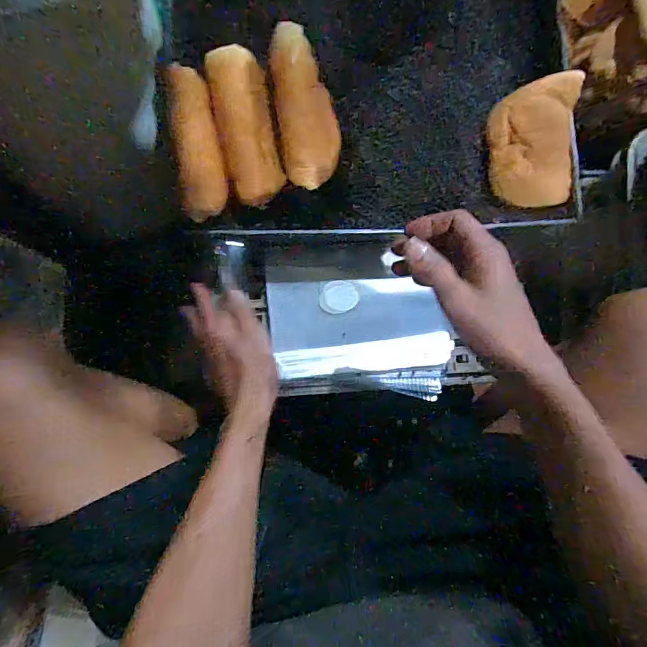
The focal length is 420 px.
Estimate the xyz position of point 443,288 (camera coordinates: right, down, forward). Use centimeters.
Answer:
(8.9, -2.6, 31.6)

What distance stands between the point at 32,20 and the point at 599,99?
0.726 metres

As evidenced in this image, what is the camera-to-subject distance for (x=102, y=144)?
421 millimetres

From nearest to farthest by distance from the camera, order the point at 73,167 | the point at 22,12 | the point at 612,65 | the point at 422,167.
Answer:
the point at 22,12, the point at 73,167, the point at 422,167, the point at 612,65

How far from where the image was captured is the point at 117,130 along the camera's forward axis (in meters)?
0.428

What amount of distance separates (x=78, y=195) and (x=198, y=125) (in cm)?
13.6

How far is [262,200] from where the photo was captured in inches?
18.47

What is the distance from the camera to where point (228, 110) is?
1.417ft

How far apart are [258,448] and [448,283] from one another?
0.704 ft

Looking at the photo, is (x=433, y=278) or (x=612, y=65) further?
(x=612, y=65)

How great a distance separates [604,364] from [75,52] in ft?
2.103

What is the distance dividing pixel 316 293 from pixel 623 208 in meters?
0.411

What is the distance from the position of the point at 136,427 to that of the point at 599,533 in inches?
16.14

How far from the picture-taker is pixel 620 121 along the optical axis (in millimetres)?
625

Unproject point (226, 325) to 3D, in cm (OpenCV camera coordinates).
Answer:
(-9.4, 0.2, 41.1)

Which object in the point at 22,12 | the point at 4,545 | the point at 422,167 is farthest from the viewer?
the point at 422,167

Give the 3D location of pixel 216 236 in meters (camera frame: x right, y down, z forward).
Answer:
(-0.113, -0.092, 0.449)

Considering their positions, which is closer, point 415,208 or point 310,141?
point 310,141

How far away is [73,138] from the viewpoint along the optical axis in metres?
0.399

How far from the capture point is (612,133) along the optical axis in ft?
2.095

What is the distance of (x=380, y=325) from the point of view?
19.91 inches

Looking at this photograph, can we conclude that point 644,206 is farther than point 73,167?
Yes

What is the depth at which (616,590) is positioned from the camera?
10.62 inches
